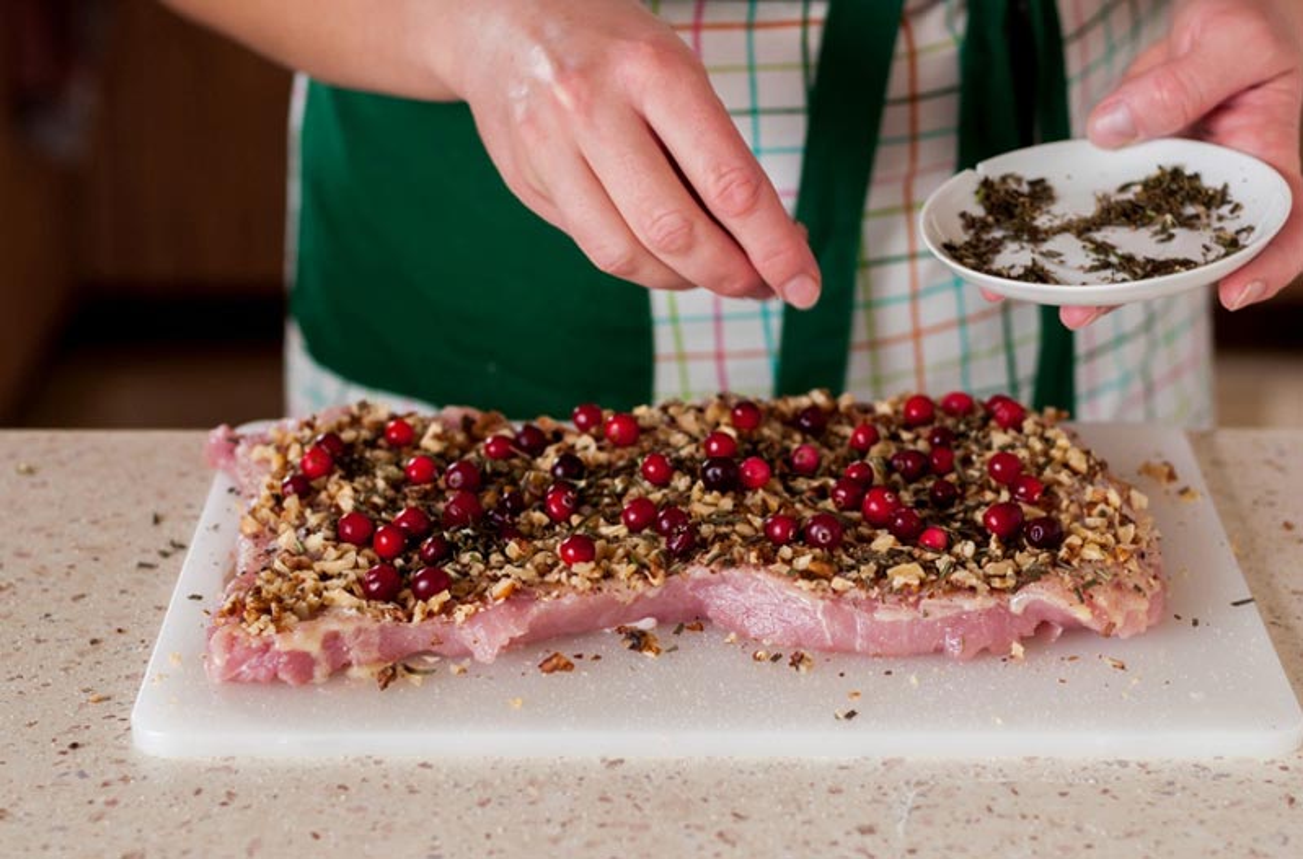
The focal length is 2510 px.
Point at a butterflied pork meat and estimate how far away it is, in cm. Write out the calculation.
Position in the image: (677, 528)
Edge pixels: (240, 541), (1147, 522)
Size in pixels = √((1147 − 240)² + (541 − 522)²) = 907 px
True size ≈ 29.7 cm
Distance = focal length × true size / size in pixels = 2510 × 29.7 / 907 = 82.2 cm
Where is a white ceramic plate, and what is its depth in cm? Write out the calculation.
Position in the image: (1078, 196)
Edge pixels: (925, 232), (1290, 202)
Size in pixels = √((1290 − 925)² + (232 − 202)²) = 366 px
True size ≈ 13.1 cm
Distance = focal length × true size / size in pixels = 2510 × 13.1 / 366 = 89.8 cm
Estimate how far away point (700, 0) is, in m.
0.989
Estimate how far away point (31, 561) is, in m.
0.866
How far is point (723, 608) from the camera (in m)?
0.811
